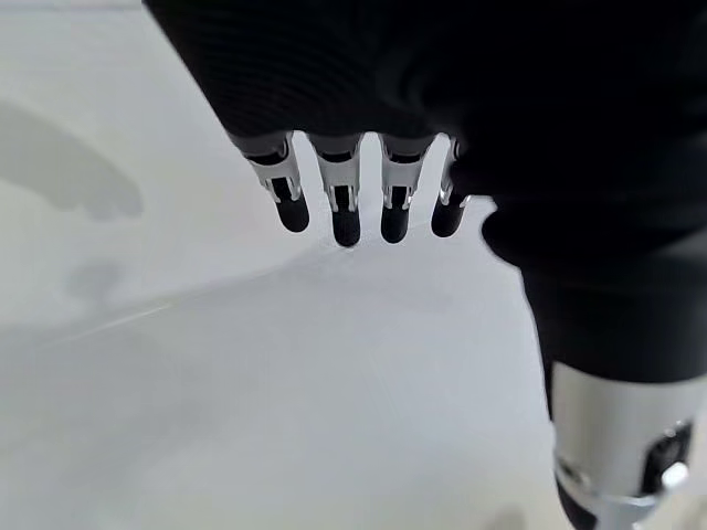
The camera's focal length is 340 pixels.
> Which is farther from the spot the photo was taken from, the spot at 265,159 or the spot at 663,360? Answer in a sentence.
I think the spot at 265,159.
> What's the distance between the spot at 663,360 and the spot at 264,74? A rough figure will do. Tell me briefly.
Close to 10 centimetres.
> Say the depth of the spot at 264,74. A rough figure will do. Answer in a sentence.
It's 7 centimetres away.
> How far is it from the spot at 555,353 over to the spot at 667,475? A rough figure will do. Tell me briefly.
Just about 4 centimetres.
